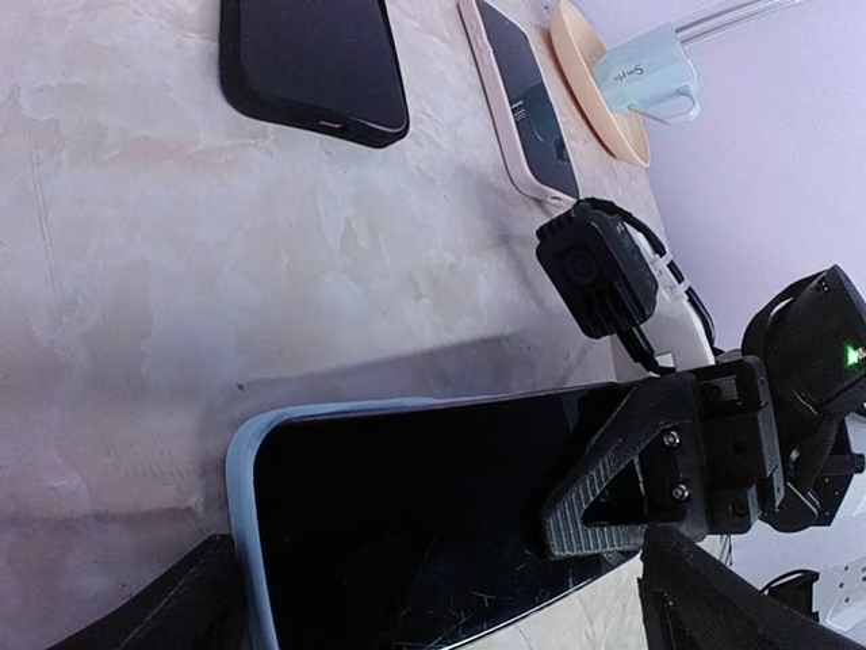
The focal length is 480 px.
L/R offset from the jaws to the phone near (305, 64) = Left: 44 millimeters.
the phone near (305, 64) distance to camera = 138 millimeters.
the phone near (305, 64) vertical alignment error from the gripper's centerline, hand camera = Up: 104 millimeters.
